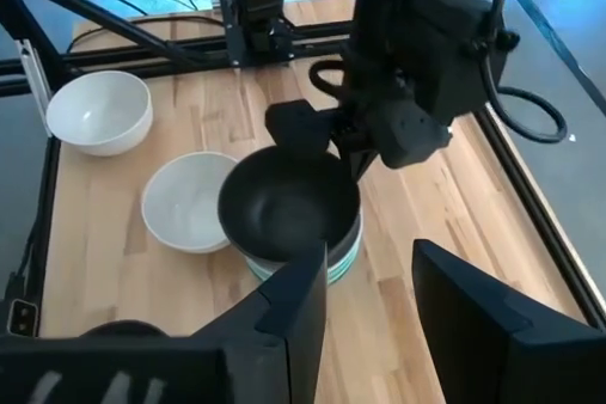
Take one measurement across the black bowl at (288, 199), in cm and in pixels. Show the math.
True size ≈ 15.2 cm
Edge pixels: (219, 203), (359, 203)
Apparent size = 359 - 219 = 140 px
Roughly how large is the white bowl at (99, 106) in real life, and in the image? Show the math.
True size ≈ 15.8 cm
Edge pixels: (47, 113), (152, 113)
Apparent size = 152 - 47 = 105 px
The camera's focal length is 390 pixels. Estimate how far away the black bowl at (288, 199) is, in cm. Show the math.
Depth = focal length · true size / apparent size = 390 · 15.2 / 140 = 42.3 cm
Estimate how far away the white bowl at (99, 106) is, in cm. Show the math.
Depth = focal length · true size / apparent size = 390 · 15.8 / 105 = 58.7 cm
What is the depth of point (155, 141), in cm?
66.6
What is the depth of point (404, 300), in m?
0.558
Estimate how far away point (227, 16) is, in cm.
80.3
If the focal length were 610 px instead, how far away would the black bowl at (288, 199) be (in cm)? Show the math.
Depth = focal length · true size / apparent size = 610 · 15.2 / 140 = 66.2 cm
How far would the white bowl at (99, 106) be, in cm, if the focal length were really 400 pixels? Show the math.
Depth = focal length · true size / apparent size = 400 · 15.8 / 105 = 60.2 cm
